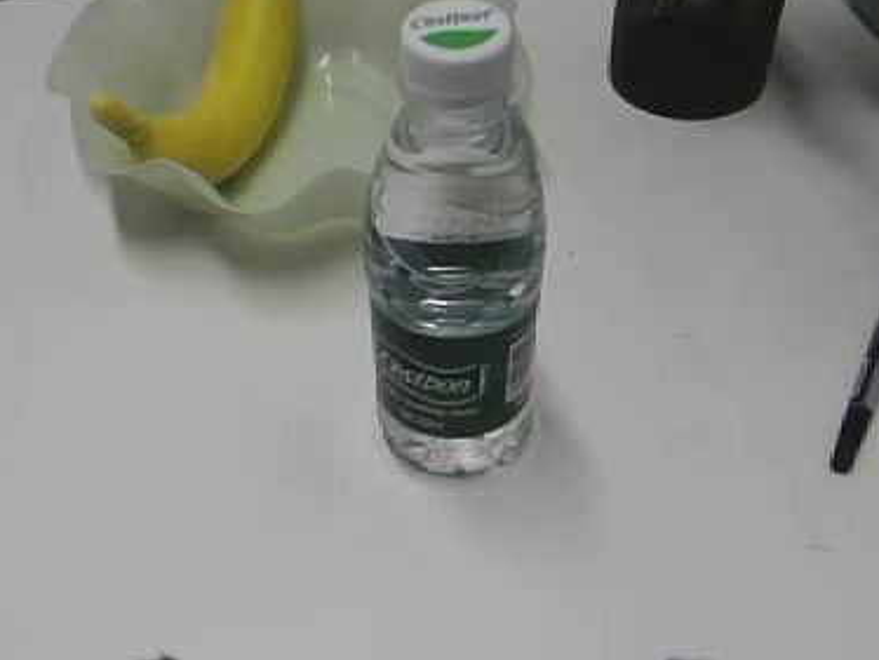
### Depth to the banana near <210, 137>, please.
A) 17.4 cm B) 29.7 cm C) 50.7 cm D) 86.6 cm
C) 50.7 cm

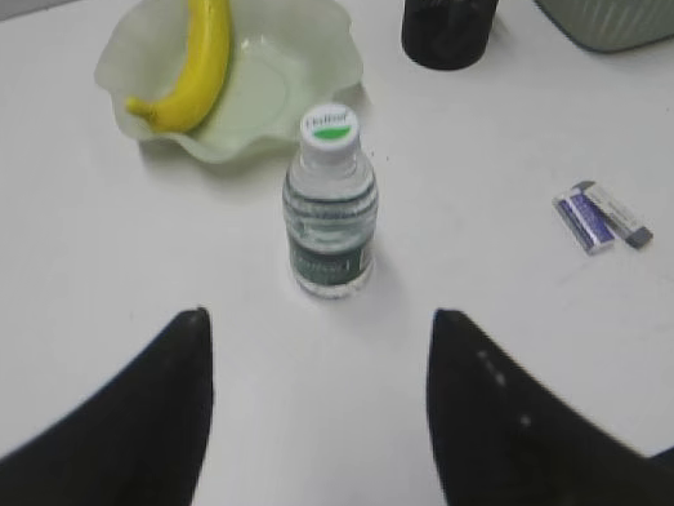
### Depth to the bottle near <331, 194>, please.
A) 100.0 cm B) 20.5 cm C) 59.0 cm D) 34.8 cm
D) 34.8 cm

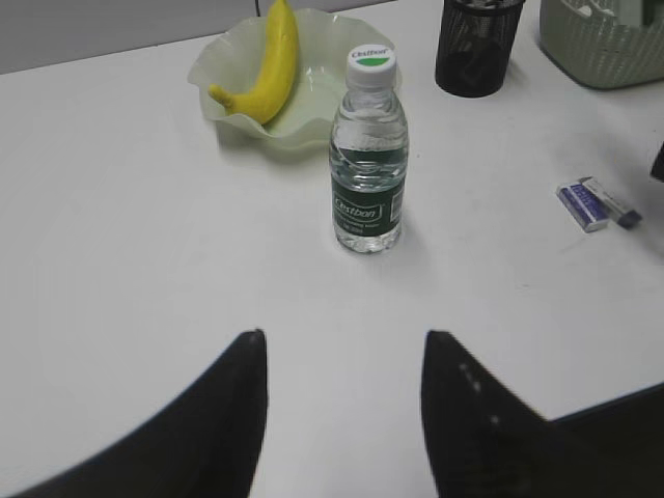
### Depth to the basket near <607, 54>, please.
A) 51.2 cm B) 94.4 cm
A) 51.2 cm

